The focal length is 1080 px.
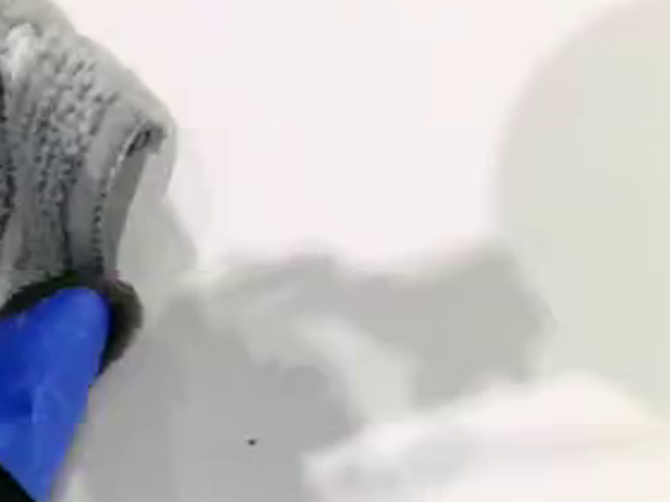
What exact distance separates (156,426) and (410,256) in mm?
44

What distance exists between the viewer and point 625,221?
122 mm

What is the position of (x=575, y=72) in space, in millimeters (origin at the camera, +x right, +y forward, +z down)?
(25, 117, -19)

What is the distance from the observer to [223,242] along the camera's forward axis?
135mm

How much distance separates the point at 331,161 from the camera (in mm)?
128

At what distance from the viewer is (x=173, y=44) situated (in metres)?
0.128

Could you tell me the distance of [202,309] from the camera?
0.139 metres

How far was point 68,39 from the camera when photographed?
130 millimetres

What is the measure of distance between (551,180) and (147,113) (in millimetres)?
47

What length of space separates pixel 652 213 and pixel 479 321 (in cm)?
2.3

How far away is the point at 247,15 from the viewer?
0.124 metres

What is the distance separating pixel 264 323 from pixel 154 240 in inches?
0.70

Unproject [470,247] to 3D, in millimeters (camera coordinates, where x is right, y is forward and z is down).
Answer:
(15, 128, 0)

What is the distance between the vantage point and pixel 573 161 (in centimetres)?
12.1

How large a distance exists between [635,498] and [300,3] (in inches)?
2.71

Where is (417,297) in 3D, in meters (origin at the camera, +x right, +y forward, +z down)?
(0.010, 0.131, 0.005)

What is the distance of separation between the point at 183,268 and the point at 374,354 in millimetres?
26

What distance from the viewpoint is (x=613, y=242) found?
0.404 ft
